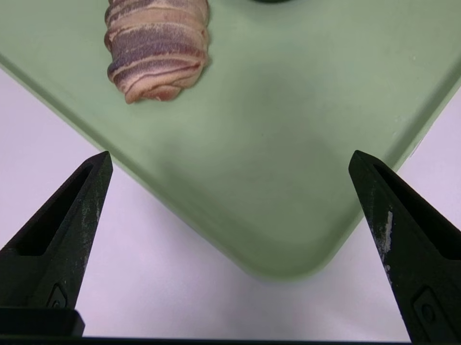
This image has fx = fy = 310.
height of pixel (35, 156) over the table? About 0 cm.
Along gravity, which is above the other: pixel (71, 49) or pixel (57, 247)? Pixel (57, 247).
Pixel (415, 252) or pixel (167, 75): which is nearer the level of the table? Pixel (167, 75).
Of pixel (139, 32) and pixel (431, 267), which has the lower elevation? Pixel (139, 32).
